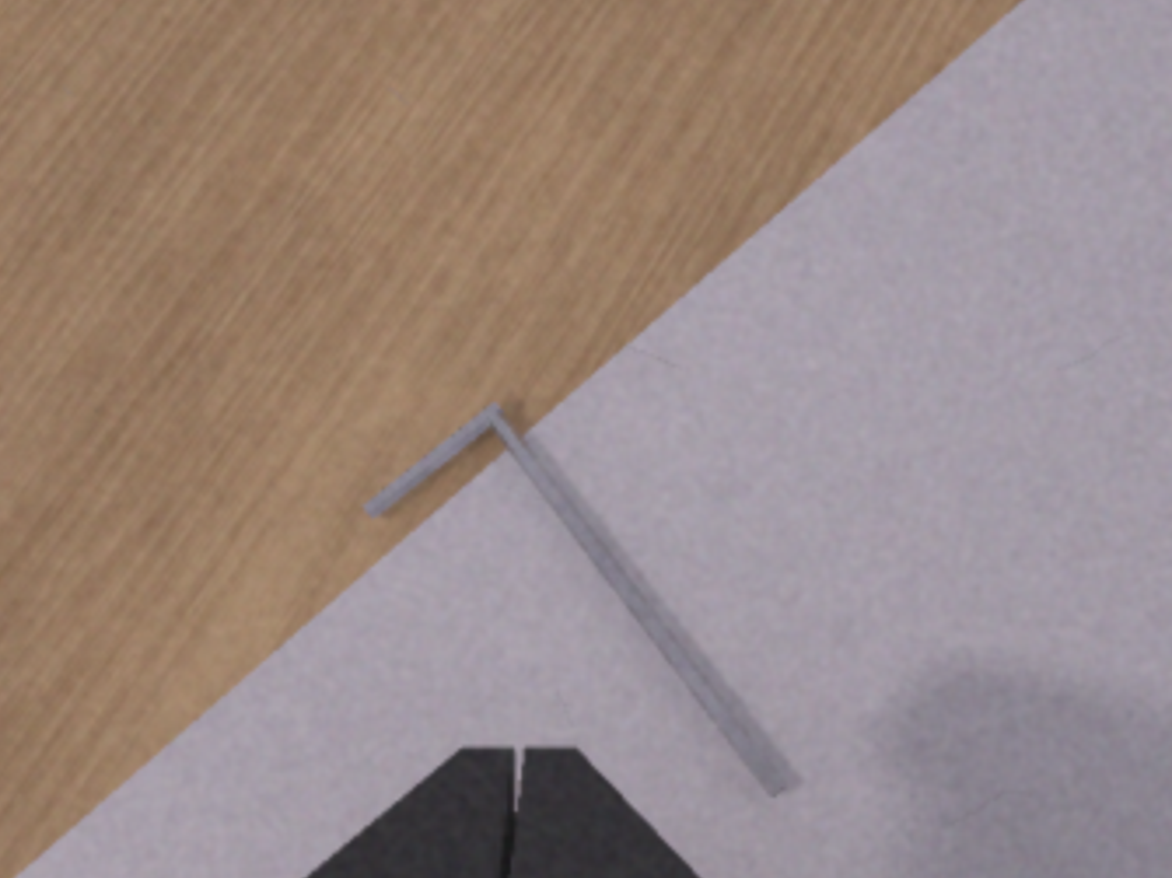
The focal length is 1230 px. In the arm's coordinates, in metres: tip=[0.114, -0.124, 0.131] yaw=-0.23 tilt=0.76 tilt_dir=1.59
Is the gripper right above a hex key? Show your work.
Hex key: pixel (606, 571)
Where the gripper would land, going straight down: (610, 799)
Error right in the picture: about 0.000 m
Error up in the picture: about 0.036 m
Picture right, in the arm's axes = (cos(yaw), sin(yaw)) = (cos(-0.23), sin(-0.23)) = (0.974, -0.228)
Picture up, in the arm's axes = (-sin(yaw), cos(yaw)) = (0.228, 0.974)
Move = error right * picture right + error up * picture up = 0.000 * (0.974, -0.228) + 0.036 * (0.228, 0.974) = (0.008, 0.035) m
New position = tip + move = (0.114, -0.124) + (0.008, 0.035) = (0.122, -0.089) m
Length of the move = sqrt(0.008^2 + 0.035^2) = 0.036 m
Lined up (within 0.02 m)? 0.036 >= 0.02, so no
